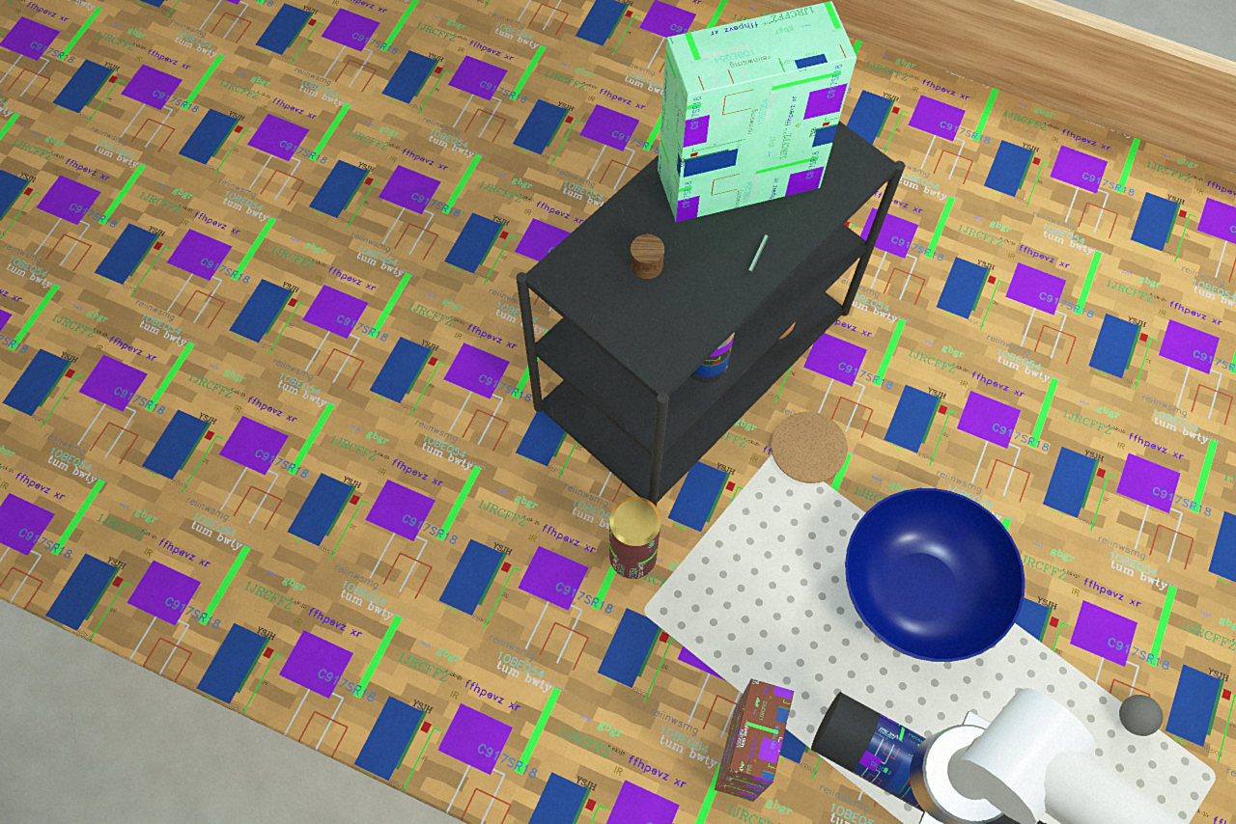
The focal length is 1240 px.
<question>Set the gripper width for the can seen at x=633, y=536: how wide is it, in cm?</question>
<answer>roughly 5 cm</answer>
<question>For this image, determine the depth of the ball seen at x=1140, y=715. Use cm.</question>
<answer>Roughly 129 cm.</answer>
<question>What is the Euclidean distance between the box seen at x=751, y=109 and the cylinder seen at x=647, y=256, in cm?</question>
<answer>The distance is about 17 cm.</answer>
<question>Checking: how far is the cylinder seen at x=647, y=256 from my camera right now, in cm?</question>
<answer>Depth: 116 cm.</answer>
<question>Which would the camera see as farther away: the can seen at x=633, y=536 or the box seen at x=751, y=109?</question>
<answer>That's the can.</answer>
